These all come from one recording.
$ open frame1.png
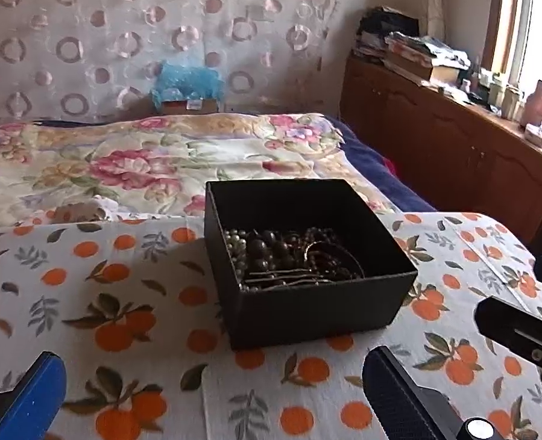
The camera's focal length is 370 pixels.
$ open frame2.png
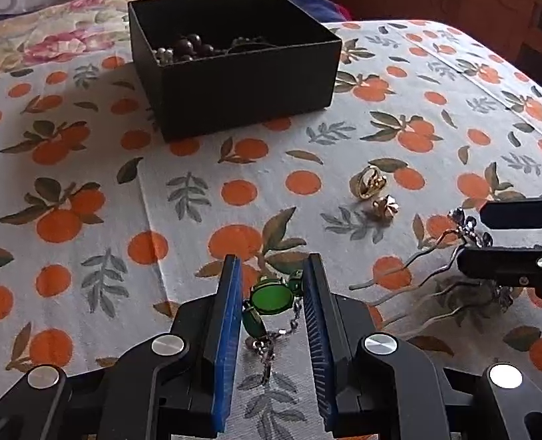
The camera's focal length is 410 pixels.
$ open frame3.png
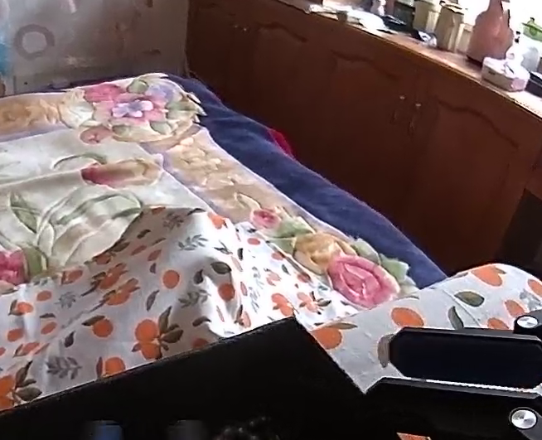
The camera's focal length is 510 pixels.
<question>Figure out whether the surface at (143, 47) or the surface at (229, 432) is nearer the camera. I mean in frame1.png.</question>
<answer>The surface at (229, 432) is nearer the lens.</answer>
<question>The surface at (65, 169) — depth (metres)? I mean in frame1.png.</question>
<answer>It's roughly 0.996 meters from the lens.</answer>
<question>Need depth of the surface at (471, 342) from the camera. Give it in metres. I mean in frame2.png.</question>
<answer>About 0.179 meters from the camera.</answer>
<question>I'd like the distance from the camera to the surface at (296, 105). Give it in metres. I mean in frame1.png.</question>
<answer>Approximately 2.193 meters.</answer>
